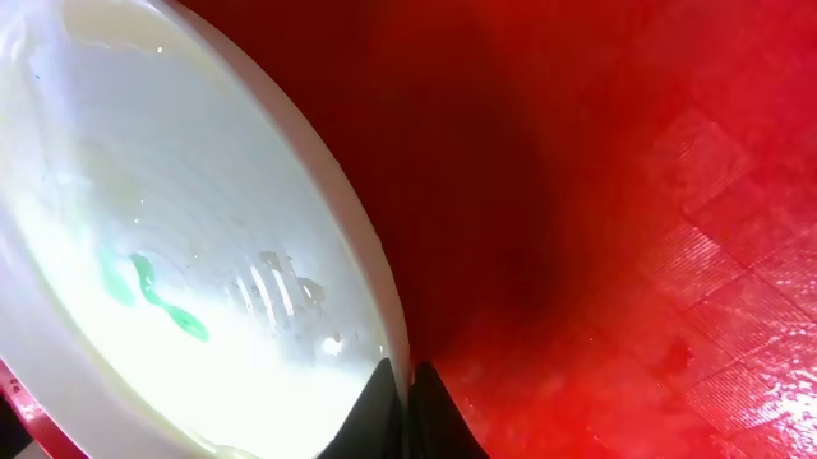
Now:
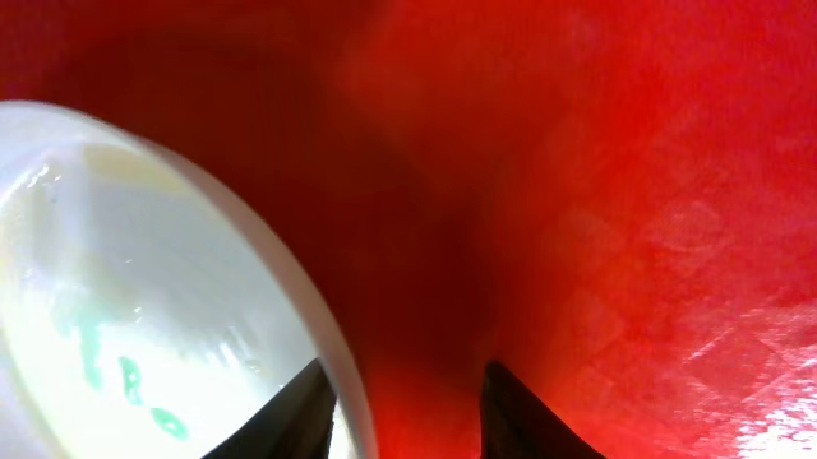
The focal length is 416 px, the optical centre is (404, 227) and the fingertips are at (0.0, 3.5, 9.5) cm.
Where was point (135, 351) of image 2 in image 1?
[147, 250]
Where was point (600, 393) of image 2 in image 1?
[702, 261]
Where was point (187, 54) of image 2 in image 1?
out of view
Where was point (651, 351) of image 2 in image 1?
[789, 198]
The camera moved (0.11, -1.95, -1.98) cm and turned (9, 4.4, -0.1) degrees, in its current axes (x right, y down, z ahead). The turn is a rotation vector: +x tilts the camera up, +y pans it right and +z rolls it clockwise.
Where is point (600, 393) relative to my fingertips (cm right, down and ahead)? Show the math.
Same point in image 1: (702, 261)
Lens distortion: small
With the camera's turn undone = (702, 261) rotated by (-9, -4.4, 0.1) degrees = (663, 325)
Parallax in y = 325 - 393 = -68 px
Pixels from centre = 325 - 227 = 98 px
Depth = (focal length * move down - pixels from centre * move ahead) / parallax = (416 * (-1.95) - 98 * (-1.98)) / (-68) = (-811.2 - (-194.04)) / (-68) = -617.16 / (-68) = 9.1 cm
Right of the camera = (x - centre x) * depth / focal length = (600 - 404) * 9.1 / 416 = 4.3 cm
Down from the camera = (y - centre y) * depth / focal length = (393 - 227) * 9.1 / 416 = 3.6 cm
Offset = (right, down, depth) - fingertips = (4.3, 3.6, 9.1) - (0.0, 3.5, 9.5) = (4.3, 0.1, -0.4) cm
Between the fingers? maybe
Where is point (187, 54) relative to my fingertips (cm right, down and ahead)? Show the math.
Same point in image 1: out of view, so can't triangulate
Depth by eye: about 10.6 cm
Right of the camera = (x - centre x) * depth / focal length = (187 - 404) * 10.6 / 416 = -5.5 cm
Down from the camera = (y - centre y) * depth / focal length = (54 - 227) * 10.6 / 416 = -4.4 cm
Offset = (right, down, depth) - fingertips = (-5.5, -4.4, 10.6) - (0.0, 3.5, 9.5) = (-5.5, -7.9, 1.1) cm
Between the fingers? no
